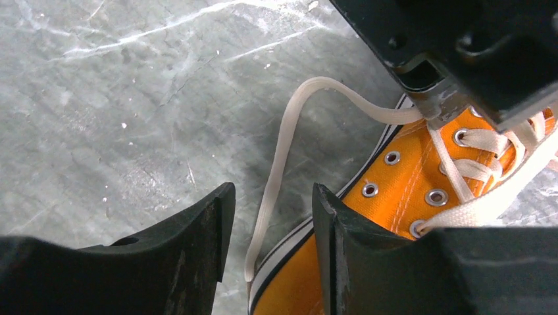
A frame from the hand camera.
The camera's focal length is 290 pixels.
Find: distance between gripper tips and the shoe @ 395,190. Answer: 60 millimeters
